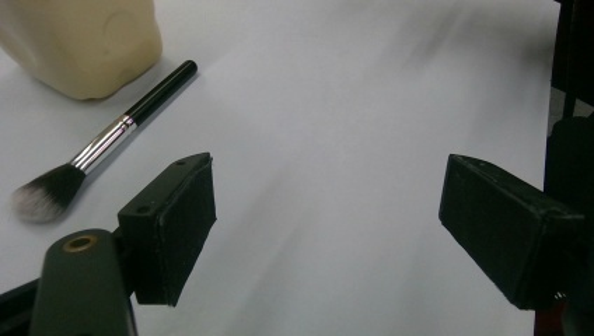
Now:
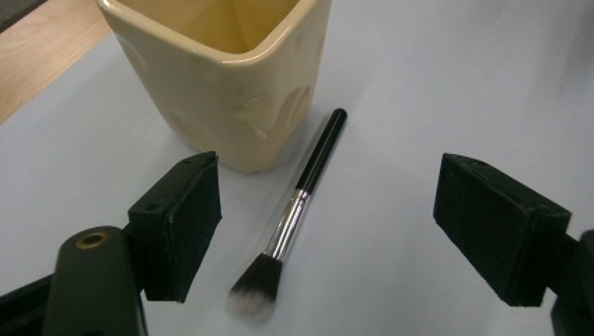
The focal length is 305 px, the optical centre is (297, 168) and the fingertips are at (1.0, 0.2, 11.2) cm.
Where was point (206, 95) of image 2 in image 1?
out of view
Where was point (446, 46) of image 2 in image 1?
[310, 30]
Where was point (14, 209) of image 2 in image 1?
out of view
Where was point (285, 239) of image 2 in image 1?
[94, 153]
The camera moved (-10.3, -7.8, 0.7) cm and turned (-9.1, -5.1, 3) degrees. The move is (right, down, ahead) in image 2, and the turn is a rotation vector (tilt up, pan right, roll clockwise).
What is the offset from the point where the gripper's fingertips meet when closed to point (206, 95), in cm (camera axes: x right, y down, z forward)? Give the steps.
Same point in image 1: out of view, so can't triangulate
Depth by eye ≈ 13.6 cm
Right of the camera = (x - centre x) * depth / focal length = (206 - 297) * 13.6 / 305 = -4.1 cm
Down from the camera = (y - centre y) * depth / focal length = (95 - 168) * 13.6 / 305 = -3.3 cm
From the fingertips = (right, down, depth) - fingertips = (-4.1, -3.3, 13.6) - (1.0, 0.2, 11.2) = (-5.1, -3.5, 2.4) cm
Would the fingertips close on that exact spot? no
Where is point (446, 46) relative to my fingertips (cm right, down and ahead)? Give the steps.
Same point in image 1: (310, 30)
Lens distortion: small
Without the rotation = (310, 30) rotated by (9.1, 5.1, -3) degrees = (331, -36)
Parallax in x = 331 - 446 = -115 px
Pixels from centre = 331 - 297 = 34 px
Depth = (focal length * move right - pixels from centre * move ahead) / parallax = (305 * (-10.3) - 34 * 0.7) / (-115) = (-3141.5 - 23.8) / (-115) = -3165.3 / (-115) = 27.5 cm
Right of the camera ≈ 13.6 cm
Down from the camera ≈ -11.1 cm
From the fingertips = (right, down, depth) - fingertips = (13.6, -11.1, 27.5) - (1.0, 0.2, 11.2) = (12.6, -11.3, 16.3) cm
Would the fingertips close on that exact spot? no
